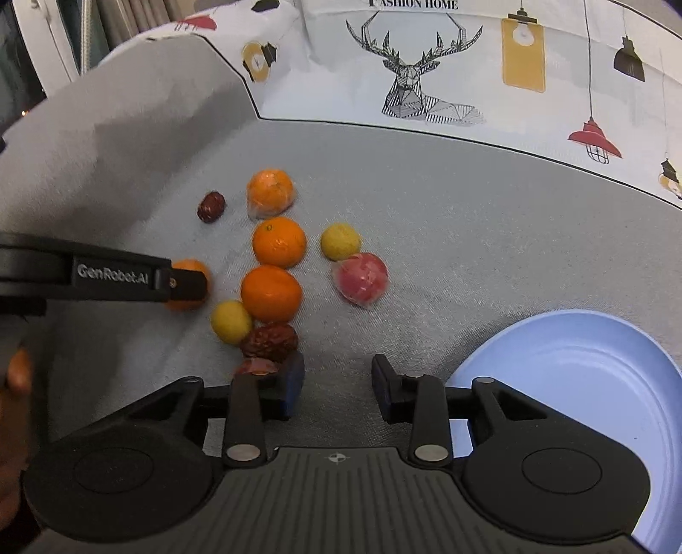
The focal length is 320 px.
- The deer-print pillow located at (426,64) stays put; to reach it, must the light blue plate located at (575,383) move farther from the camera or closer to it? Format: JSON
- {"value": "farther"}
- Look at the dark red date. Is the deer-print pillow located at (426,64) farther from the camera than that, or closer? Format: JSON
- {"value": "farther"}
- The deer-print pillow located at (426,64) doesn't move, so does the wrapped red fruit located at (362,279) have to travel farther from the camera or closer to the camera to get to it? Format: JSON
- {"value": "farther"}
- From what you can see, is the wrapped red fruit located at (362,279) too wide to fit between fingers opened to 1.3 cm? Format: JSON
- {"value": true}
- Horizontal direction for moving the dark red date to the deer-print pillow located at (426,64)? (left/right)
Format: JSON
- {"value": "right"}
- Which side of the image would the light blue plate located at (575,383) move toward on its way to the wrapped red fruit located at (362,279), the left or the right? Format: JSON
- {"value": "left"}
